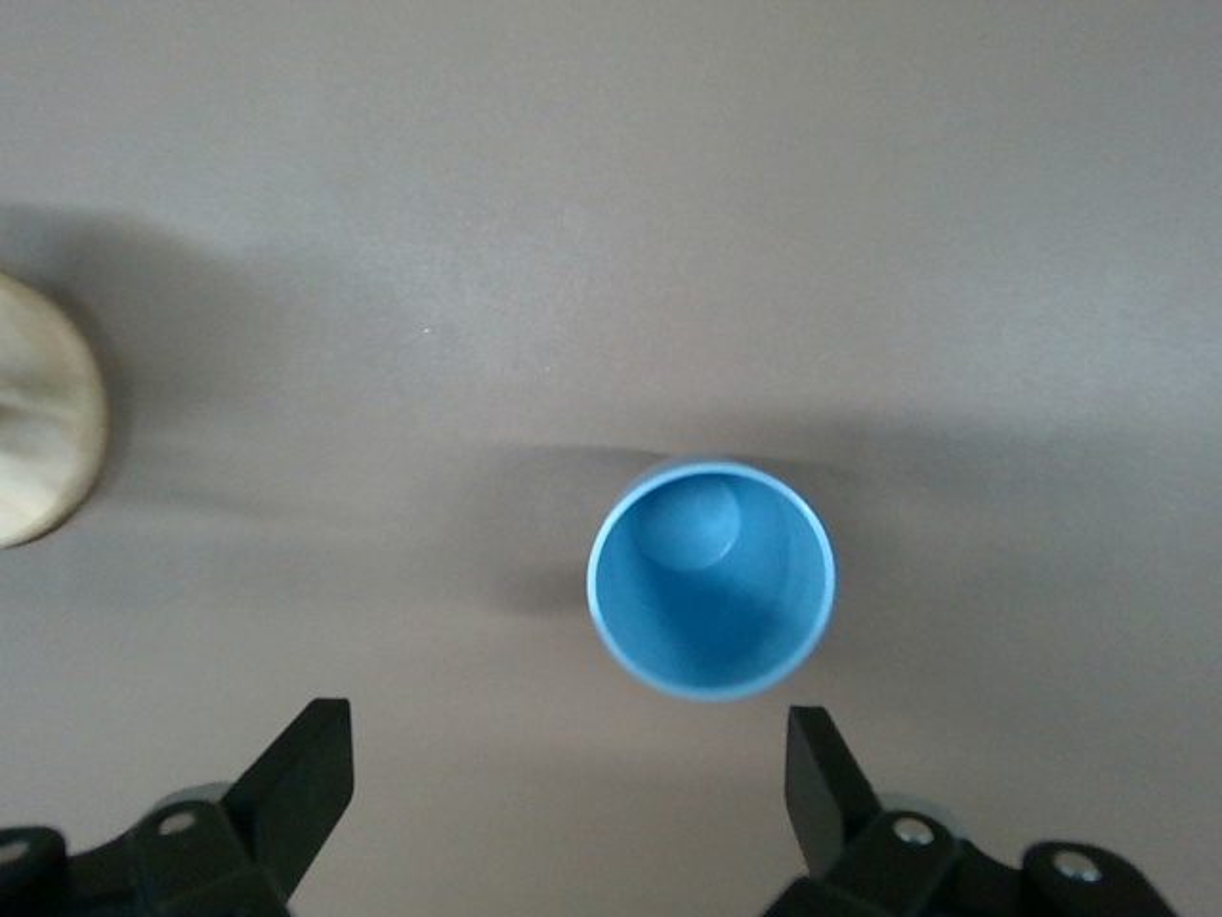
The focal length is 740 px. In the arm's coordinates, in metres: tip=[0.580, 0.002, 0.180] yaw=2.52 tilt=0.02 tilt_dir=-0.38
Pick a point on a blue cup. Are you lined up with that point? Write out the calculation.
Blue cup: pixel (713, 579)
Going straight down, the gripper lands at: (601, 564)
Error right in the picture: about 0.051 m
Error up in the picture: about -0.006 m
Picture right, in the arm's axes = (cos(yaw), sin(yaw)) = (cos(2.52), sin(2.52)) = (-0.813, 0.582)
Picture up, in the arm's axes = (-sin(yaw), cos(yaw)) = (-0.582, -0.813)
Move = error right * picture right + error up * picture up = 0.051 * (-0.813, 0.582) + (-0.006) * (-0.582, -0.813) = (-0.038, 0.035) m
Goal = tip + move = (0.580, 0.002) + (-0.038, 0.035) = (0.542, 0.037) m
Distance to move = sqrt((-0.038)^2 + 0.035^2) = 0.052 m
Lined up (within 0.02 m)? 0.052 >= 0.02, so no
